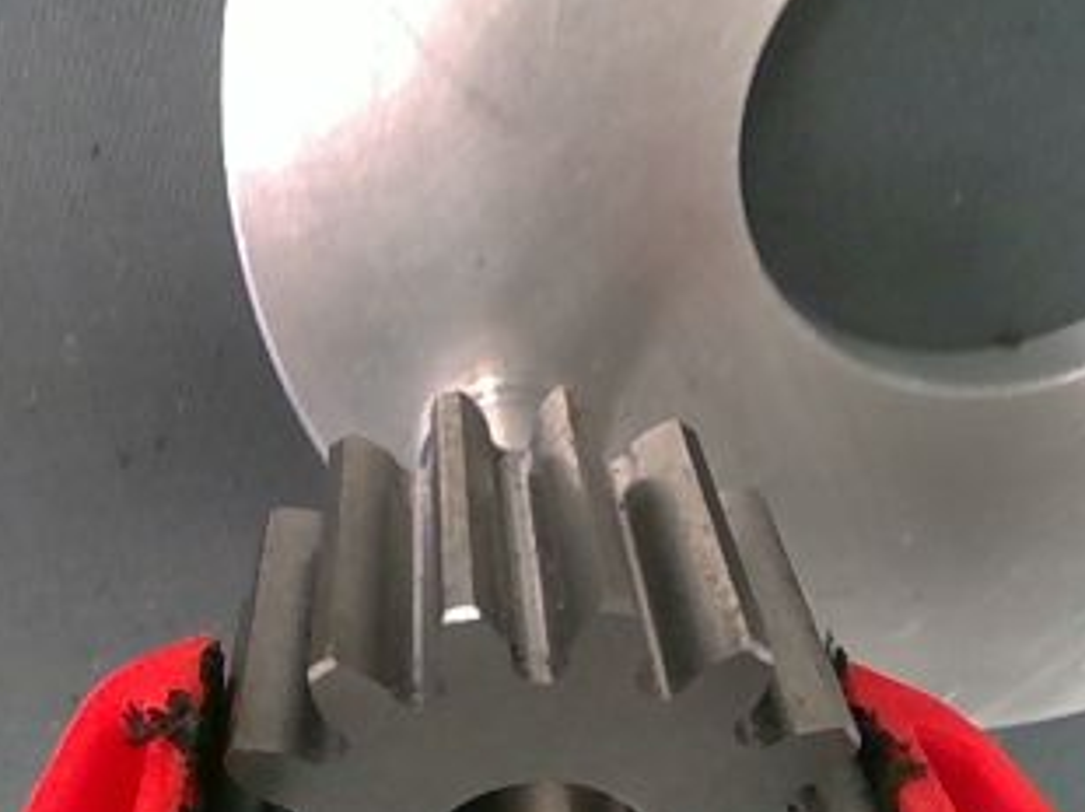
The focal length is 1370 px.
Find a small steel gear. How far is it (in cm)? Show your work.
Location: (544, 740)
Opposite edges: (232, 729), (852, 729)
Apparent span = 852 - 232 = 620 px
Real span ≈ 3.6 cm
Distance from the camera = focal length · real span / apparent span = 1370 · 3.6 / 620 = 8.0 cm
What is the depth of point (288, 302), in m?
0.125
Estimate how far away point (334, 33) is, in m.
0.113
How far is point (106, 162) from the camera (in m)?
0.123
